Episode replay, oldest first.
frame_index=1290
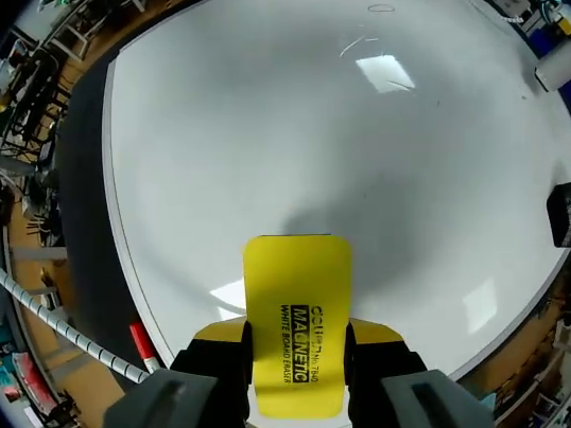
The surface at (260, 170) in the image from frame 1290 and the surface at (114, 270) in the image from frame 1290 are 180 mm apart.
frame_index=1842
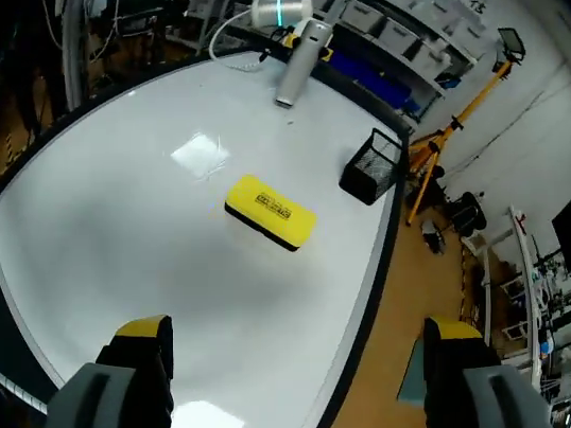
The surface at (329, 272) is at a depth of 277 mm.
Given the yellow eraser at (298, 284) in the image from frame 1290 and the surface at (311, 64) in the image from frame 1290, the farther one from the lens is the surface at (311, 64) in the image from frame 1290.
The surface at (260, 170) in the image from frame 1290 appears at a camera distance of 167 mm.
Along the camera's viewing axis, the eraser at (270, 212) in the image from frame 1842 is 262 mm out.
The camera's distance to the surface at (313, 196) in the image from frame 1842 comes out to 339 mm.
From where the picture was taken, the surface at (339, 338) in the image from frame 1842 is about 232 mm away.
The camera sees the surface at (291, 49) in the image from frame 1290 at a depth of 180 mm.
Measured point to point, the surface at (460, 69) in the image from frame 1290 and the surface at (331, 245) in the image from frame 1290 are 274 mm apart.
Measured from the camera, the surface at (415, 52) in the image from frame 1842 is 1210 mm away.
